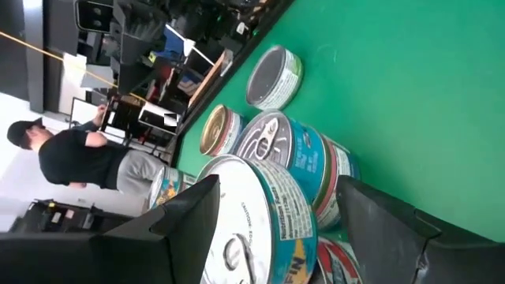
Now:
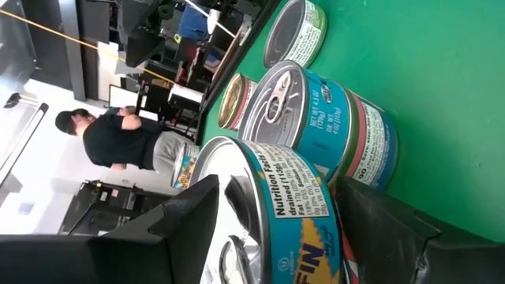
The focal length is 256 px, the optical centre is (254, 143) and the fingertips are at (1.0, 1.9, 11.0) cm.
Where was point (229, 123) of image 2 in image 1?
[211, 150]
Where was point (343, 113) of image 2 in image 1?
[320, 156]
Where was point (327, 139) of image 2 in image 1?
[308, 177]
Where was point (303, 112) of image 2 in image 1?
[290, 155]
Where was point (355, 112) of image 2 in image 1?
[328, 155]
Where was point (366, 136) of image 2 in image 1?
[336, 174]
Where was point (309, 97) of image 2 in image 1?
[295, 143]
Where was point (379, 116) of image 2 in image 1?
[346, 157]
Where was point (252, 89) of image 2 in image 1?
[235, 121]
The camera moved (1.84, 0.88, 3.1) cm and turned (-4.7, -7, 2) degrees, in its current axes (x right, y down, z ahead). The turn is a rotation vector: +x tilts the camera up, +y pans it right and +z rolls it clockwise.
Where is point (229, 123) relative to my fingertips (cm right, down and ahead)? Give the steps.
Same point in image 1: (211, 150)
Lens distortion: small
Corrected for the turn = (211, 150) rotated by (4.7, 7, -2) degrees = (243, 130)
Shift in x = 243 - 229 = 14 px
Pixels from centre = 243 - 254 = -11 px
Depth = (focal length * move right - pixels from centre * move ahead) / shift = (256 * 1.84 - (-11) * 3.1) / 14 = (471.04 - (-34.1)) / 14 = 505.14 / 14 = 36.1 cm
Right of the camera = (x - centre x) * depth / focal length = (229 - 254) * 36.1 / 256 = -3.5 cm
Down from the camera = (y - centre y) * depth / focal length = (123 - 143) * 36.1 / 256 = -2.8 cm
From the fingertips = (right, down, depth) - fingertips = (-3.5, -2.8, 36.1) - (1.0, 1.9, 11.0) = (-4.5, -4.7, 25.1) cm
Between the fingers? no
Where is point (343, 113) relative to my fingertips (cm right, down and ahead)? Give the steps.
Same point in image 1: (320, 156)
Lens distortion: small
Corrected for the turn = (320, 156) rotated by (4.7, 7, -2) degrees = (355, 132)
Shift in y = 132 - 113 = 19 px
Pixels from centre = 132 - 143 = -11 px
Depth = (focal length * move down - pixels from centre * move ahead) / shift = (256 * 0.88 - (-11) * 3.1) / 19 = (225.28 - (-34.1)) / 19 = 259.38 / 19 = 13.7 cm
Right of the camera = (x - centre x) * depth / focal length = (343 - 254) * 13.7 / 256 = 4.8 cm
Down from the camera = (y - centre y) * depth / focal length = (113 - 143) * 13.7 / 256 = -1.6 cm
From the fingertips = (right, down, depth) - fingertips = (4.8, -1.6, 13.7) - (1.0, 1.9, 11.0) = (3.8, -3.5, 2.7) cm
Between the fingers? no
